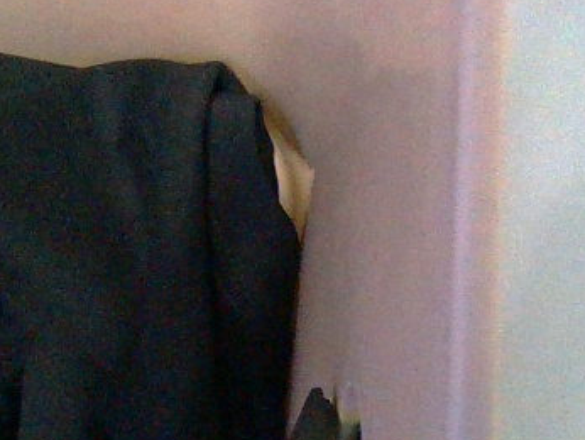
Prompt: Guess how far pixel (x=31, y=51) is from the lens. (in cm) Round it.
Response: 20

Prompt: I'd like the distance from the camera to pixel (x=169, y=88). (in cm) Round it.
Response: 18

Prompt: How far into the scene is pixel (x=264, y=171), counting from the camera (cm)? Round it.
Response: 18

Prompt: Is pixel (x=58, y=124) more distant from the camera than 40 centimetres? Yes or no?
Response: no

